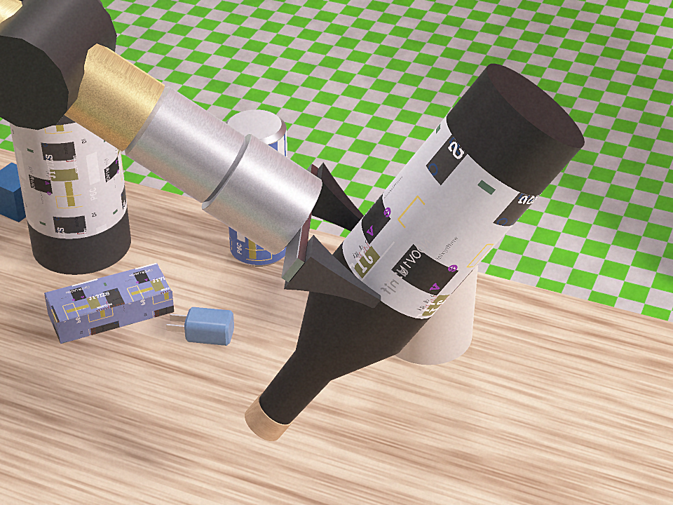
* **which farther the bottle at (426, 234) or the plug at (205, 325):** The plug.
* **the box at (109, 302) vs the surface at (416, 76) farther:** The surface at (416, 76).
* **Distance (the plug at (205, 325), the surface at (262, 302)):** 7 cm.
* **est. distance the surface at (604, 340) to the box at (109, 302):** 41 cm.
